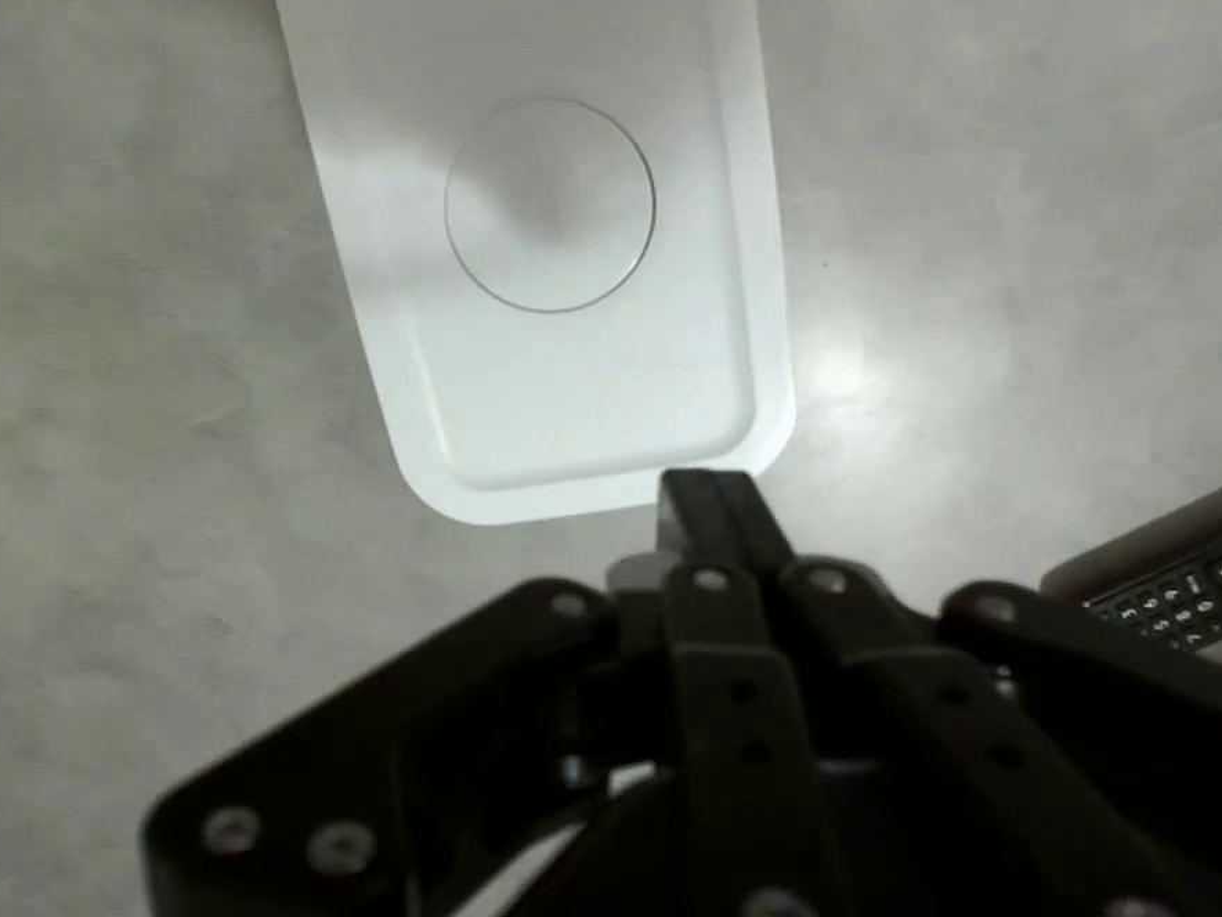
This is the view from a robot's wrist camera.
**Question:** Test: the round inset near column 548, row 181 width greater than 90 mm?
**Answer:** No.

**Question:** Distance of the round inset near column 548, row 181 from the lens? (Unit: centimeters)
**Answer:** About 24.2 cm.

